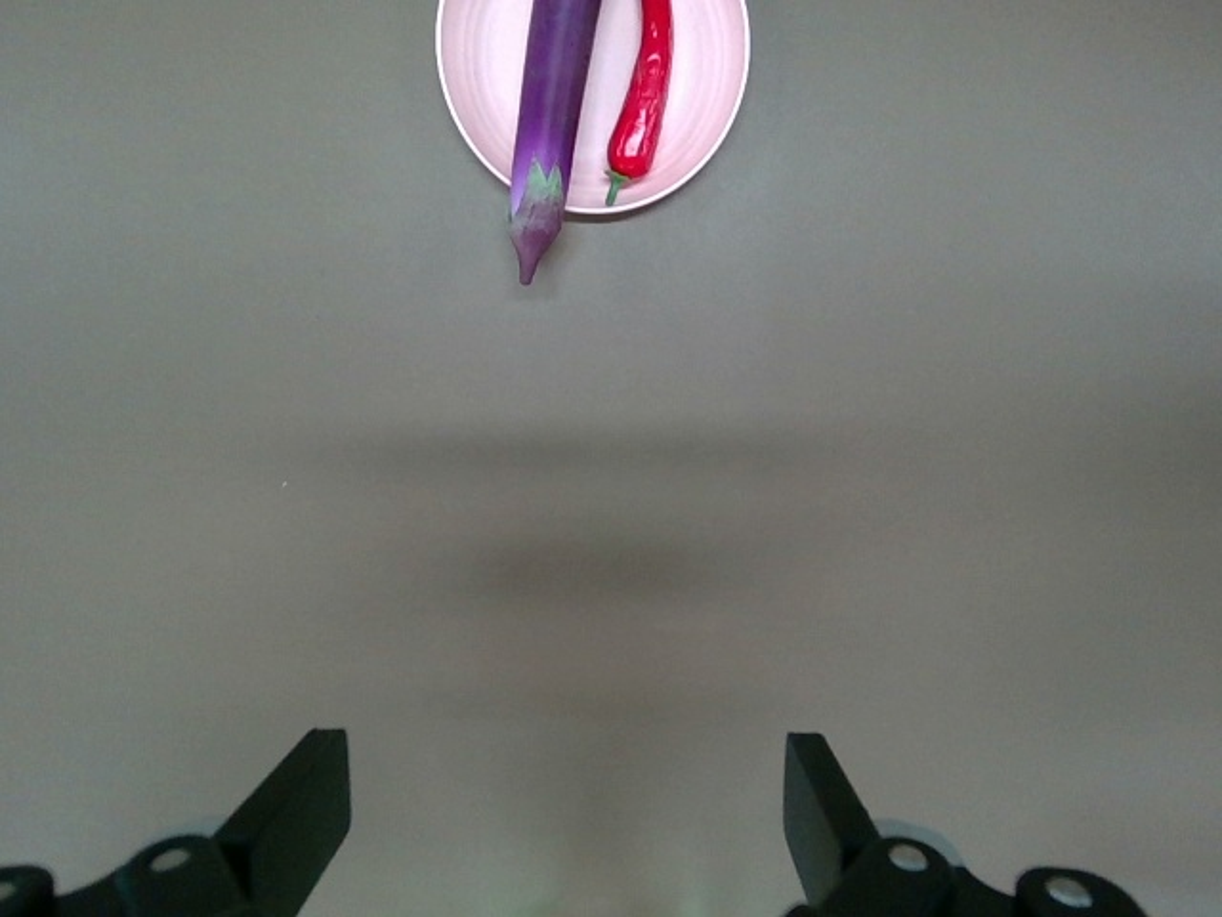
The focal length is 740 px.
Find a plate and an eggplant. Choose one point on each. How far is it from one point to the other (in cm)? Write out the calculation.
Plate: pixel (482, 33), depth ≈ 47.4 cm
Eggplant: pixel (527, 186), depth ≈ 44.6 cm
Offset in the image plane ≈ 11.5 cm
Depth offset = 47.4 - 44.6 = 2.8 cm
Distance = √(offset in the image plane² + depth offset²) = √(11.5² + 2.8²) = 11.8 cm
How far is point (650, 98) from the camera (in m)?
0.469
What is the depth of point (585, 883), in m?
0.628
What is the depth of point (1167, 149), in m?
0.505
